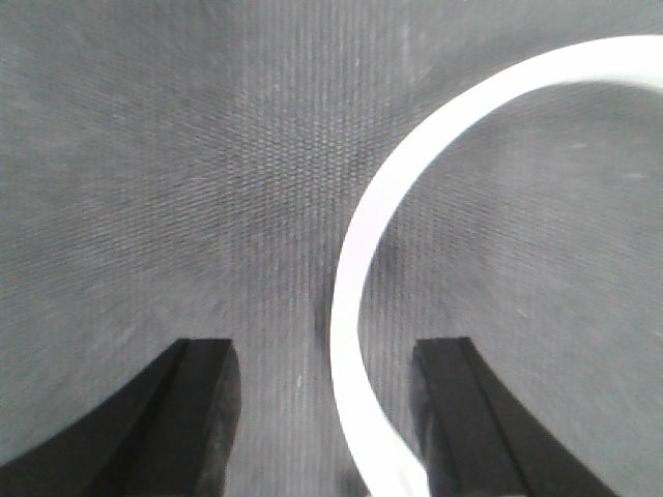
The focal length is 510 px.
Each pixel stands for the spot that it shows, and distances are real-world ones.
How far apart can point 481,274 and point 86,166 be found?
0.12 metres

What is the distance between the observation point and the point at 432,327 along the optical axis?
0.534 ft

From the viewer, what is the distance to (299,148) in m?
0.15

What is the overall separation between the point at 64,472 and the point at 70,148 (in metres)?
0.11

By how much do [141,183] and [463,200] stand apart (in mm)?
99

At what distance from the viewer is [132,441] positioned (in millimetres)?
73

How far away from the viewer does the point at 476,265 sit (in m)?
0.16

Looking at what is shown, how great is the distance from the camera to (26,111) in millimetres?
152

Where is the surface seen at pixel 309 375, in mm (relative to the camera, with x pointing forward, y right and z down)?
(164, -3, 48)

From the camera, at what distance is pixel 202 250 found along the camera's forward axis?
6.34 inches

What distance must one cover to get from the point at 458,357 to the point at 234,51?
0.354 ft

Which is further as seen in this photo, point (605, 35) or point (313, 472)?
point (313, 472)

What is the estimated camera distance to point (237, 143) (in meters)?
0.16

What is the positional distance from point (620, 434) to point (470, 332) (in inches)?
2.27

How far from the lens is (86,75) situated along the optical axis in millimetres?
151

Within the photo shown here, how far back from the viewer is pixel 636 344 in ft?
0.53

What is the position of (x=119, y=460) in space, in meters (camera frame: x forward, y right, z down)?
(0.069, -0.027, 0.031)

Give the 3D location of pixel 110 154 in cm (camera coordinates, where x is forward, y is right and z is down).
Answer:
(15.6, -6.4, -2.1)

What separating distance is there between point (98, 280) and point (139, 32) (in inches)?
3.01

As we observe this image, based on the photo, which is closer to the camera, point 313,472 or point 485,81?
point 485,81
